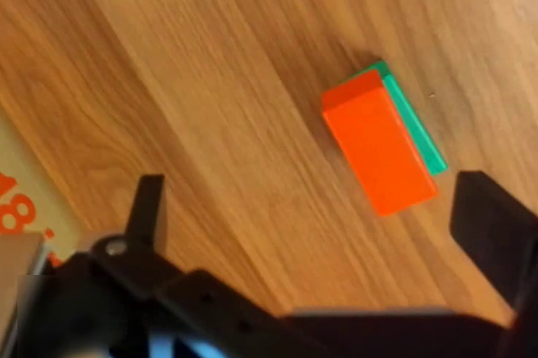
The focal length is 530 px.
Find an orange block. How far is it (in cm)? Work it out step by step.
Location: (381, 149)
Endpoints: (345, 82), (408, 206)
Size in pixels = sqrt((408 - 345)^2 + (206 - 82)^2) = 139 px
True size ≈ 7.2 cm
Distance = focal length * true size / size in pixels = 530 * 7.2 / 139 = 27.5 cm
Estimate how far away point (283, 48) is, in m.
0.31
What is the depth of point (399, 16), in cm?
29.1
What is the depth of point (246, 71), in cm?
31.8
